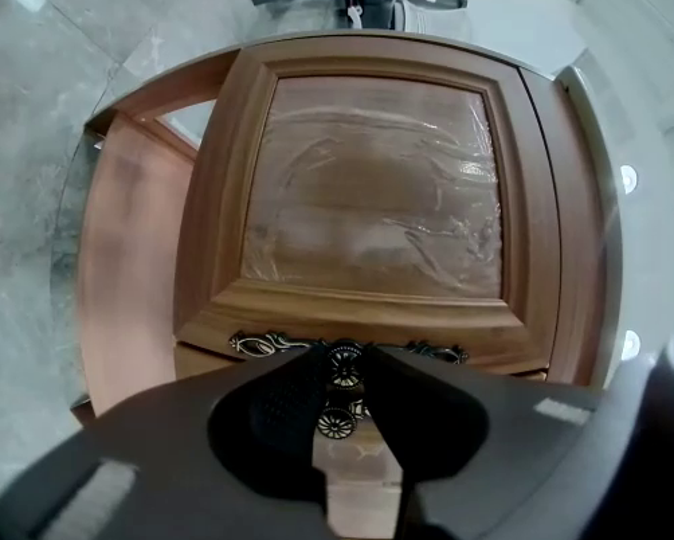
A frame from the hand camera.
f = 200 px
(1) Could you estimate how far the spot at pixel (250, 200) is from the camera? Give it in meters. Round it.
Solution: roughly 0.13 m
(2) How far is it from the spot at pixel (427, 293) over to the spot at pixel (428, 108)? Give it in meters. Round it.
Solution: roughly 0.14 m
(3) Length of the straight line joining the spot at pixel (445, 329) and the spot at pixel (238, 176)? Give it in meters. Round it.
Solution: roughly 0.17 m
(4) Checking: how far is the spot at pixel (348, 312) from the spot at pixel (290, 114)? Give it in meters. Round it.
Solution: roughly 0.15 m
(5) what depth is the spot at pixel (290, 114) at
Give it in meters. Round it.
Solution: roughly 0.13 m
